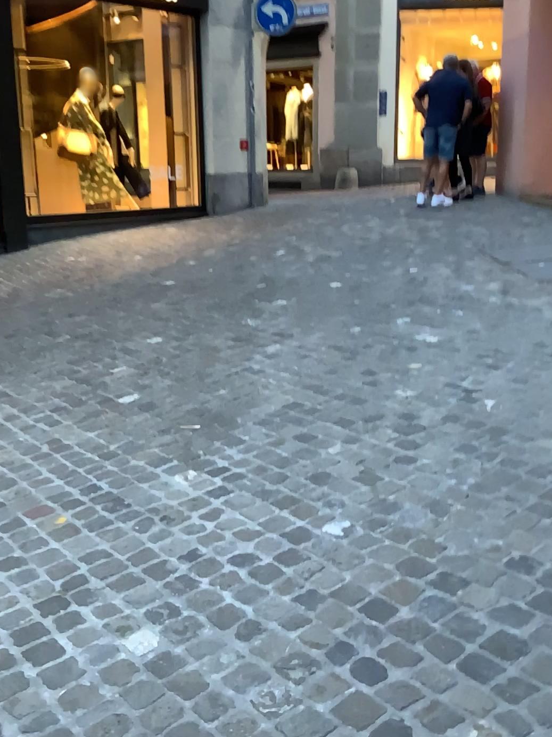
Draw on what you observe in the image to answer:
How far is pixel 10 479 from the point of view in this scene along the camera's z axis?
3348 mm

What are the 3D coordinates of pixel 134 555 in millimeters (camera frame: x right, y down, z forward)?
(-431, 569, 2655)

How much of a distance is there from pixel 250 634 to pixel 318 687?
0.91 feet

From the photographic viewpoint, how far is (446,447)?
3.22 meters

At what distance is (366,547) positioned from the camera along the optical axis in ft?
8.41

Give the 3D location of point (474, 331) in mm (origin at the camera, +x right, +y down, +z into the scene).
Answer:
(1108, -207, 4715)

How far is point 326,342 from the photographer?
15.8 ft

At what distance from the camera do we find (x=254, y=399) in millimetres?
3994

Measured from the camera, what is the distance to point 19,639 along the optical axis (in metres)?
2.27

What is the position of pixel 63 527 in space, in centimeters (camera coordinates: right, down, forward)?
(-71, 53, 289)

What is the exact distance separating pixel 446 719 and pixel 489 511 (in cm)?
96

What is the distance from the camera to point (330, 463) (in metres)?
3.19

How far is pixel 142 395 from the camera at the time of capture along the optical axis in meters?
4.22

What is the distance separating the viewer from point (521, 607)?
2183mm

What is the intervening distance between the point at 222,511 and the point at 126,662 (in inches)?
32.6
